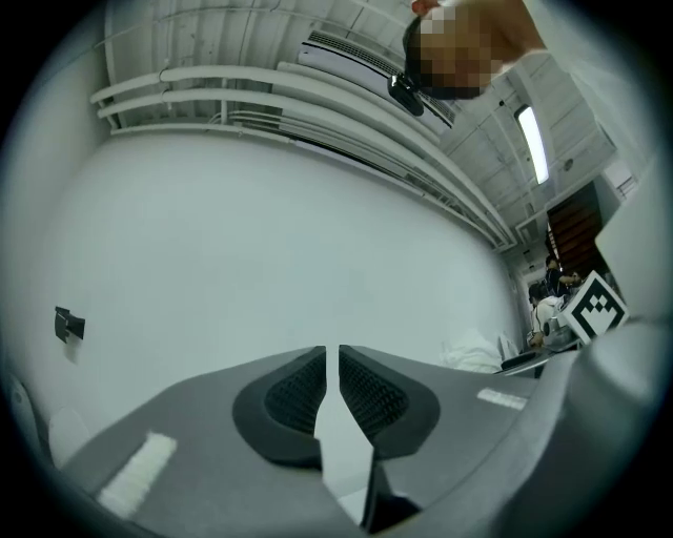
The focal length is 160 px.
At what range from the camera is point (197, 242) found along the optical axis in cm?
57.5

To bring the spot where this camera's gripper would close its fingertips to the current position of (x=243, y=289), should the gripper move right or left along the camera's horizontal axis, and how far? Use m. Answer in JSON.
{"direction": "left", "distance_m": 0.398}

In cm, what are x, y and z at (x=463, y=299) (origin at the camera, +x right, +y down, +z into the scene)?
(118.6, 29.7, 125.6)

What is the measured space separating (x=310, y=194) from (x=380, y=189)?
69.6 centimetres

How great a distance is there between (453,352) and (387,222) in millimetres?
1138

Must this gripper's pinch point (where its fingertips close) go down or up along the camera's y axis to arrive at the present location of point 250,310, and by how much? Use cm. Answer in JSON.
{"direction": "down", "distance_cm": 11.6}

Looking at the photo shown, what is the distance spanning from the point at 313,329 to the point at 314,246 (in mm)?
413

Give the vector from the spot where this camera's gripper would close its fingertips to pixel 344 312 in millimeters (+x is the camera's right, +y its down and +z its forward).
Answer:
(25, 159, 636)

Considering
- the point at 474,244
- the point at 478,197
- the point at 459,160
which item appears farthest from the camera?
the point at 474,244

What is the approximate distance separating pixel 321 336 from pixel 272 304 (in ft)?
0.825

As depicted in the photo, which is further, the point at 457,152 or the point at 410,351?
the point at 457,152

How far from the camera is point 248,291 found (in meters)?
0.604

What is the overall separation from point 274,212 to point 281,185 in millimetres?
228

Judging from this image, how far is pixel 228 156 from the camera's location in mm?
806

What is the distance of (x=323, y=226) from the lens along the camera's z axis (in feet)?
2.914

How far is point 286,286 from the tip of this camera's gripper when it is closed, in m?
0.616

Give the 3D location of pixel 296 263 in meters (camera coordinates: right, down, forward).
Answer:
(-0.197, -0.026, 0.739)

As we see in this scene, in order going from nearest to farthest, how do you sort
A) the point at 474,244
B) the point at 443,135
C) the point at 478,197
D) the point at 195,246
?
the point at 195,246 < the point at 443,135 < the point at 478,197 < the point at 474,244

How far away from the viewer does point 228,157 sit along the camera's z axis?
803mm

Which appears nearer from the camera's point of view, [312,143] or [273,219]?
[273,219]

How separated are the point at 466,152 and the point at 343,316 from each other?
195.1 cm

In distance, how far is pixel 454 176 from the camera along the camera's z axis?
1251mm

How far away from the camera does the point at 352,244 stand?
0.925 m

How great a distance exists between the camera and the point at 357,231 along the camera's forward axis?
3.216 ft

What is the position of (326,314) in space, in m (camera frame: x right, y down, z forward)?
(-0.050, 0.211, 0.707)

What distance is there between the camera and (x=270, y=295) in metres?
0.637

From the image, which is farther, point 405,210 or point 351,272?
point 405,210
